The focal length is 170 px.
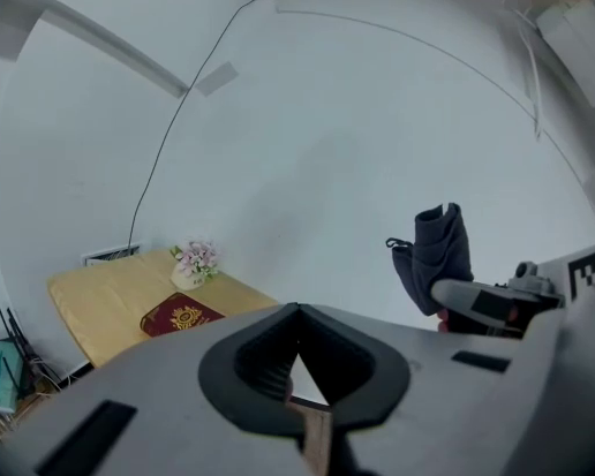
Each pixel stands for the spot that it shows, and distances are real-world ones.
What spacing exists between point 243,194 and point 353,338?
718mm

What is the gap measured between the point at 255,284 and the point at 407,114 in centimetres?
98.9

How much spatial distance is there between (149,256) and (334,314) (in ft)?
2.653

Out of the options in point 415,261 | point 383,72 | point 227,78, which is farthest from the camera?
point 227,78

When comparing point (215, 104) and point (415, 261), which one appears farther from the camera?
point (215, 104)

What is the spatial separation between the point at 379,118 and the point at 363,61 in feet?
0.998

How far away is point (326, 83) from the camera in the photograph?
1.859 feet

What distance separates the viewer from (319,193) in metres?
0.658

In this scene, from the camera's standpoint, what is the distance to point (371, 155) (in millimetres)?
601

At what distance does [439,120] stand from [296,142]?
63.9cm

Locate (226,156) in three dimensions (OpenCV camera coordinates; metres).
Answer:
(-0.314, -0.356, 0.681)

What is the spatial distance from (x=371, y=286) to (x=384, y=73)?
939 mm

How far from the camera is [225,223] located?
0.738 metres

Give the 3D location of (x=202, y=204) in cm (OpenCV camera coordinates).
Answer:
(-44.3, -14.9, 73.9)

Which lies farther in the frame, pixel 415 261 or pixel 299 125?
pixel 299 125

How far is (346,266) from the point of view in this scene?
694 mm

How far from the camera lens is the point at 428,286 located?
0.447 ft

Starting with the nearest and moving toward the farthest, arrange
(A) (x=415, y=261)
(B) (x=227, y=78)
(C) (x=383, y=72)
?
(A) (x=415, y=261) < (C) (x=383, y=72) < (B) (x=227, y=78)

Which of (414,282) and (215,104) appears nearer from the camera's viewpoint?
(414,282)

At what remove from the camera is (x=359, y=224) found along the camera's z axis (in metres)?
0.657

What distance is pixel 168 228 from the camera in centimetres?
79.0

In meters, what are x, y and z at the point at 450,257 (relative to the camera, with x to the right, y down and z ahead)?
(0.133, 0.020, 0.124)

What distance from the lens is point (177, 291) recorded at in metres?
0.532
